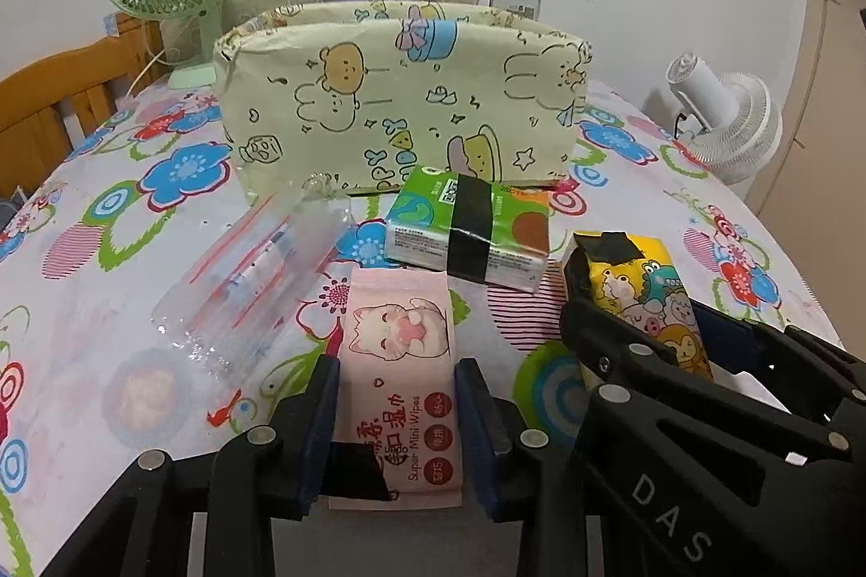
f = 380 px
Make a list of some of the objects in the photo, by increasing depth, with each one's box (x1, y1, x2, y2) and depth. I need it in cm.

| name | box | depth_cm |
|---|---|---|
| yellow cartoon tissue pack | [563, 232, 712, 379] | 12.4 |
| clear plastic bag | [152, 178, 353, 387] | 13.0 |
| green tissue pack | [385, 166, 549, 292] | 15.0 |
| yellow cartoon tissue pack | [214, 1, 591, 200] | 16.0 |

